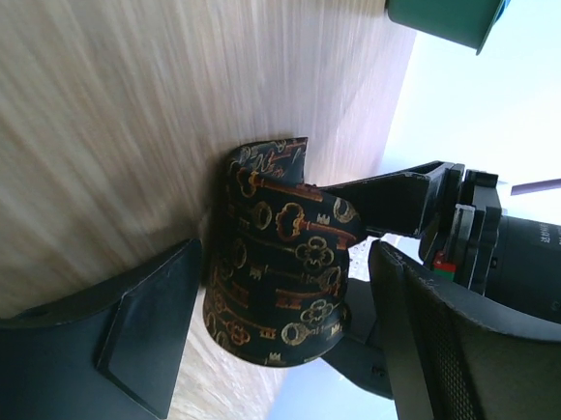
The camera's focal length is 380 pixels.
- point (100, 315)-point (398, 47) closer to camera: Point (100, 315).
- point (263, 313) depth value: 5.3 inches.
- camera-to-point (61, 134) distance: 3.1 inches.
- depth reading for point (264, 74): 6.1 inches.
- real distance point (203, 11) to point (264, 74): 2.1 inches.
- lens-to-point (366, 184) distance: 5.5 inches.
- point (203, 11) camera distance: 4.1 inches.
